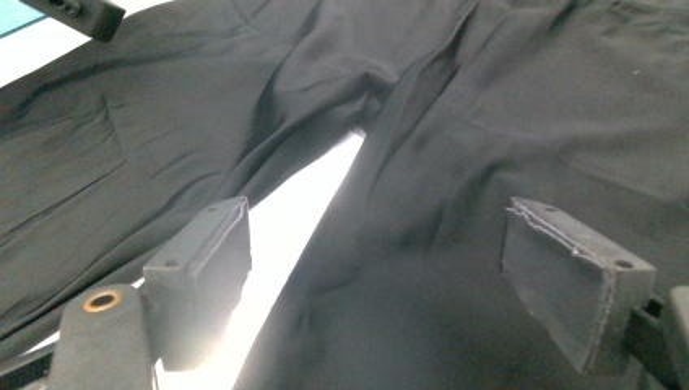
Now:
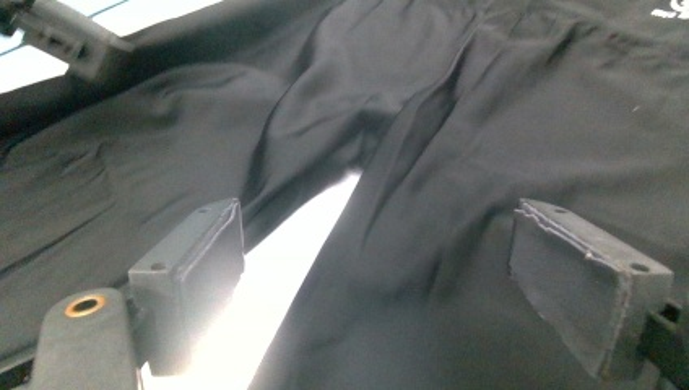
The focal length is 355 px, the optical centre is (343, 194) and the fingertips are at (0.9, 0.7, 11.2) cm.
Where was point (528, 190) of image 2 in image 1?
[528, 149]
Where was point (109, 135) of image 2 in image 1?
[115, 98]
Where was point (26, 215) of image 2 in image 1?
[43, 173]
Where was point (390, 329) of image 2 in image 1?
[394, 274]
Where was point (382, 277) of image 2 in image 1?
[387, 227]
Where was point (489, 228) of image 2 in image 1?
[490, 182]
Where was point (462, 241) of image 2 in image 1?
[463, 194]
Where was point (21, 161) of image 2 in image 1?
[33, 126]
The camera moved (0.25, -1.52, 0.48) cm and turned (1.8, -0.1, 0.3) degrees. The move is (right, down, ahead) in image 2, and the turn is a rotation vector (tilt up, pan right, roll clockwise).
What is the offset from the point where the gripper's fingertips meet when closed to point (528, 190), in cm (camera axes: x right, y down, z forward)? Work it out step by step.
Match in image 1: (528, 149)
Lens distortion: small
Corrected for the turn = (528, 149) rotated by (-1.8, 0.1, -0.3) degrees = (528, 159)
Disparity in y = 159 - 190 = -31 px
Pixels from centre = 159 - 194 = -35 px
Depth = (focal length * move down - pixels from centre * move ahead) / disparity = (355 * (-1.52) - (-35) * 0.48) / (-31) = (-539.6 - (-16.8)) / (-31) = -522.8 / (-31) = 16.9 cm
Right of the camera = (x - centre x) * depth / focal length = (528 - 343) * 16.9 / 355 = 8.8 cm
Down from the camera = (y - centre y) * depth / focal length = (190 - 194) * 16.9 / 355 = -0.2 cm
From the fingertips = (right, down, depth) - fingertips = (8.8, -0.2, 16.9) - (0.9, 0.7, 11.2) = (7.9, -0.9, 5.7) cm
Between the fingers? no
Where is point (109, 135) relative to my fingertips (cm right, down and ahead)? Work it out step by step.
Match in image 1: (115, 98)
Lens distortion: small
Corrected for the turn = (115, 98) rotated by (-1.8, 0.1, -0.3) degrees = (117, 111)
Disparity in y = 111 - 135 = -24 px
Pixels from centre = 111 - 194 = -83 px
Depth = (focal length * move down - pixels from centre * move ahead) / disparity = (355 * (-1.52) - (-83) * 0.48) / (-24) = (-539.6 - (-39.84)) / (-24) = -499.76 / (-24) = 20.8 cm
Right of the camera ~ -13.9 cm
Down from the camera ~ -3.5 cm
From the fingertips = (right, down, depth) - fingertips = (-13.9, -3.5, 20.8) - (0.9, 0.7, 11.2) = (-14.8, -4.2, 9.6) cm
Between the fingers? no
